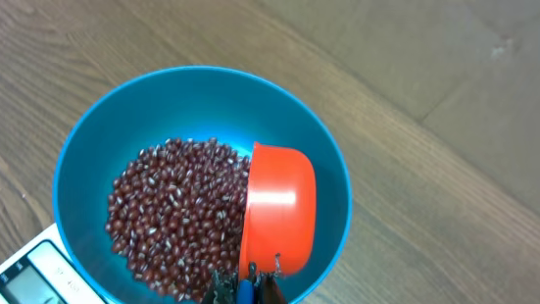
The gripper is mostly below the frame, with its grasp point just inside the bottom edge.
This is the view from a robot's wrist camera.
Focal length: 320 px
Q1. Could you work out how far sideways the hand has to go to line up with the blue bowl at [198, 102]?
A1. 1.7 inches to the left

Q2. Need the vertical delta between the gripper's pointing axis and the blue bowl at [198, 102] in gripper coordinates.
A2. 0.9 inches up

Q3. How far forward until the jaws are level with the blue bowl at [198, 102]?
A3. 6.6 inches

